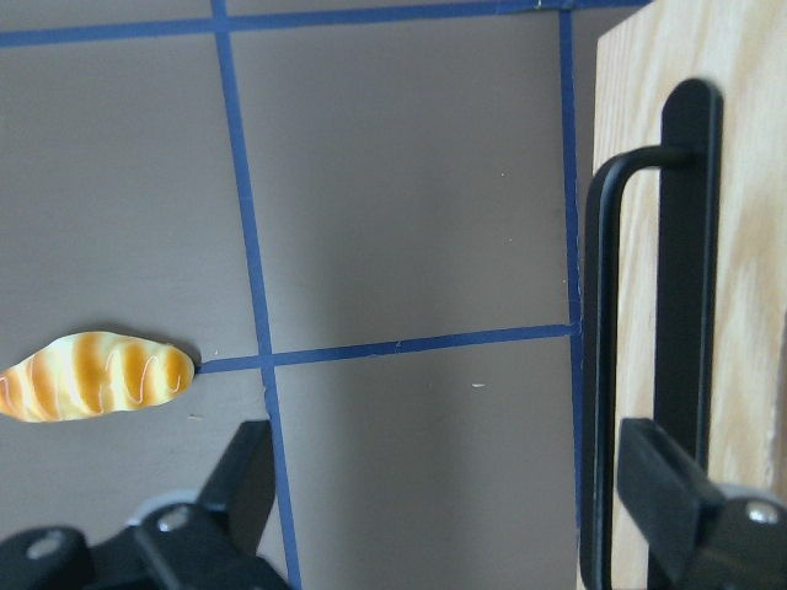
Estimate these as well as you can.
Input: How far does the hand have to reach forward to get level with the toy bread roll located at (89,374)?
Output: 8.4 inches.
Input: Give the horizontal offset in the image from the fingertips to the toy bread roll located at (89,374).
Output: Left by 9.0 inches.
